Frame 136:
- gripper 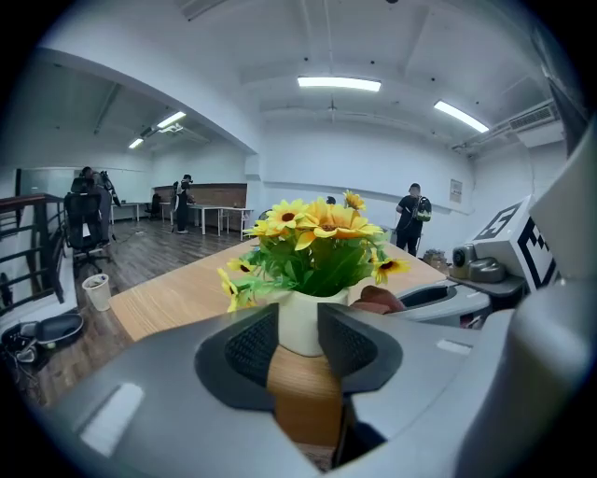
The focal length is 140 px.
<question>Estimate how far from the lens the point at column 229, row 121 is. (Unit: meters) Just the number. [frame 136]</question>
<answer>1.89</answer>
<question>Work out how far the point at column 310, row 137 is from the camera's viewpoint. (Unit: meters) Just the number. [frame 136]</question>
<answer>2.84</answer>
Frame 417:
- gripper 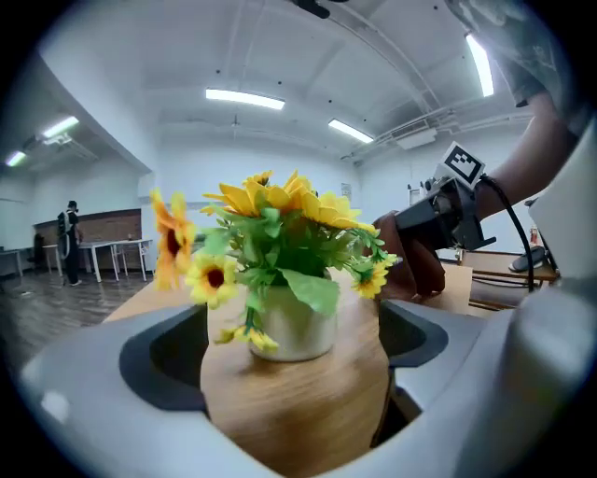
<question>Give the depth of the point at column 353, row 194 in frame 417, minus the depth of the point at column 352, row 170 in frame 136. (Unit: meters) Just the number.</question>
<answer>1.56</answer>
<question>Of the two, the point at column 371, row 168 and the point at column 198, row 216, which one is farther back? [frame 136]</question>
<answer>point at column 198, row 216</answer>
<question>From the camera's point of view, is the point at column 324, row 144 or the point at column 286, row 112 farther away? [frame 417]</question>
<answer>point at column 324, row 144</answer>
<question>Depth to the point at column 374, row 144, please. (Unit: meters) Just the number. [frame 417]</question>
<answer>3.17</answer>
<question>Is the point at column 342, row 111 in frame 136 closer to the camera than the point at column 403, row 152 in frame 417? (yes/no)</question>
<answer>Yes</answer>
